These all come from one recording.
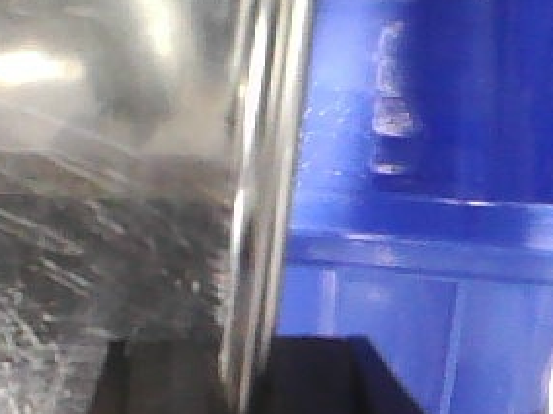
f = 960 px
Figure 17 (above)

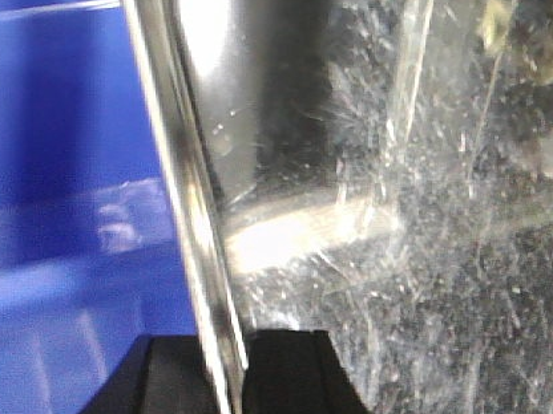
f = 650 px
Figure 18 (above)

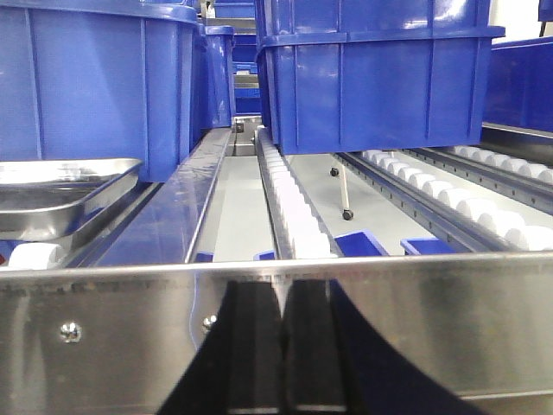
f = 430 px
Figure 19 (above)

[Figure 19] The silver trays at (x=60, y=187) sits 0.392 metres from the camera.
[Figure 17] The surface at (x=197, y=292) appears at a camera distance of 0.178 metres.
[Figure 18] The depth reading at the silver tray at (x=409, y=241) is 0.190 metres.
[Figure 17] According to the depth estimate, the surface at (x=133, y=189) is 0.189 metres from the camera.
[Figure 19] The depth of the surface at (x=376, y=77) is 0.628 metres.
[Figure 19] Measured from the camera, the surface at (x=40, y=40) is 0.391 metres away.
